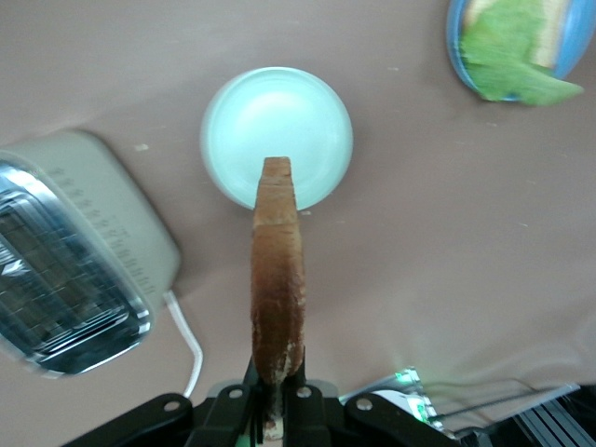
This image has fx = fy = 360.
The bread slice at (276, 260) width?
16 mm
Please estimate how far the bread slice at (276, 260) lies from the blue plate at (276, 111).
419 mm
what is distance of the blue plate at (276, 111) to the camera
497 mm
